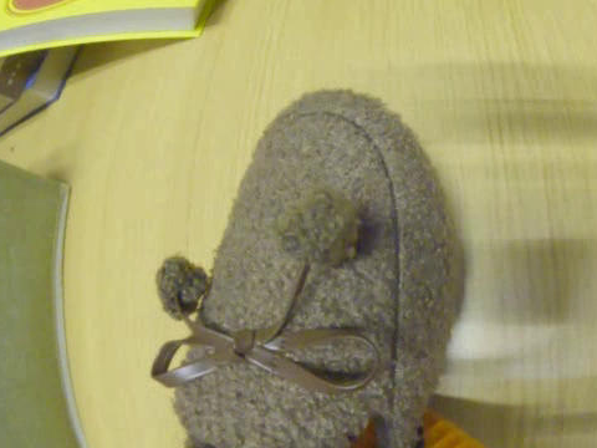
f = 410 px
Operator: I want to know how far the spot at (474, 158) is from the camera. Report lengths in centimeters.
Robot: Somewhere near 18.0 cm.
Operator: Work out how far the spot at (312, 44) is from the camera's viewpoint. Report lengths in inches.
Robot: Approximately 9.5 in.
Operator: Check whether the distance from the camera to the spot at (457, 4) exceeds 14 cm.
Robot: Yes.
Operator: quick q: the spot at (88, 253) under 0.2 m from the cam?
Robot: No.
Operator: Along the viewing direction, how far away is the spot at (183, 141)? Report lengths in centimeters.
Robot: Somewhere near 25.9 cm.
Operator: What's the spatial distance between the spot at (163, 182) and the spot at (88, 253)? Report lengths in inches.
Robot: The distance is about 3.4 in.
